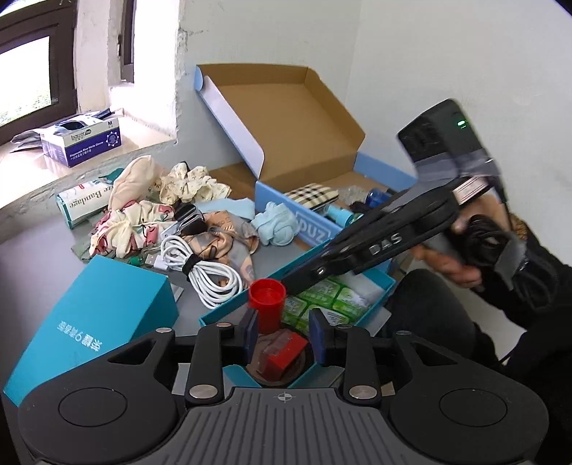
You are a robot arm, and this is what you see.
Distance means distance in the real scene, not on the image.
distance between the spot at pixel column 333, row 62 and the spot at pixel column 400, row 217 ... 28.4 in.
the spot at pixel column 192, row 80 observed depth ... 17.3 in.
spatial distance the spot at pixel column 468, row 324 to the spot at pixel column 347, row 257 ... 13.1 in.
the spot at pixel column 333, row 62 z distance from camera ... 26.8 in.
the spot at pixel column 468, row 324 distance from viewpoint ... 13.7 in.
the spot at pixel column 111, row 308 depth ... 6.8 in.
